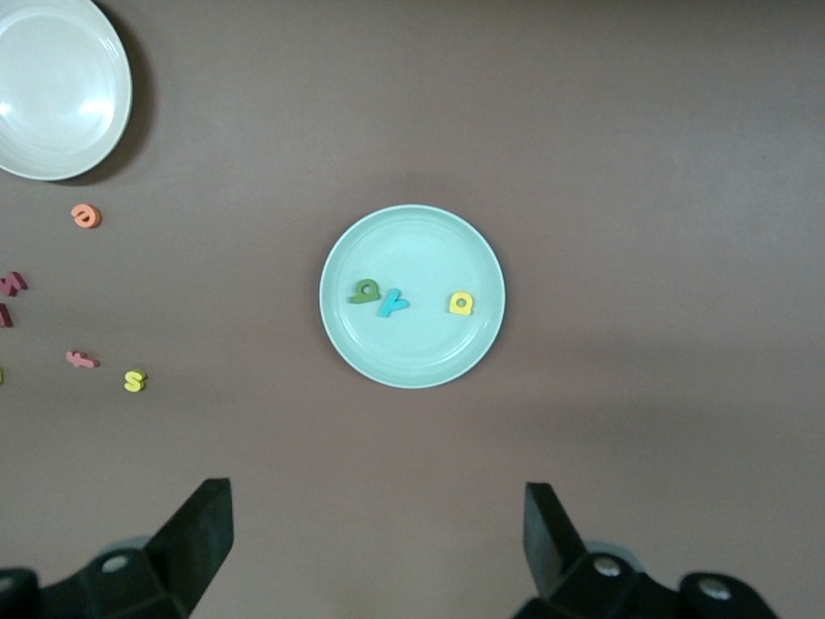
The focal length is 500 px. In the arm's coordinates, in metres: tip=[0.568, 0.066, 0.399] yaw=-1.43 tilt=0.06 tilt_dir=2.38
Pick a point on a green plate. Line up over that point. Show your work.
Green plate: pixel (426, 363)
Spot straight below the gripper: (418, 311)
Gap right in the picture ≈ 0.009 m
Gap up in the picture ≈ -0.059 m
Picture right, in the arm's axes = (cos(yaw), sin(yaw)) = (cos(-1.43), sin(-1.43)) = (0.140, -0.990)
Picture up, in the arm's axes = (-sin(yaw), cos(yaw)) = (0.990, 0.140)
Move = gap right * picture right + gap up * picture up = 0.009 * (0.140, -0.990) + (-0.059) * (0.990, 0.140) = (-0.057, -0.017) m
Goal = tip + move = (0.568, 0.066) + (-0.057, -0.017) = (0.511, 0.049) m
Length of the move = sqrt((-0.057)^2 + (-0.017)^2) = 0.059 m
Lined up already (within 0.02 m)? 0.059 >= 0.02, so no
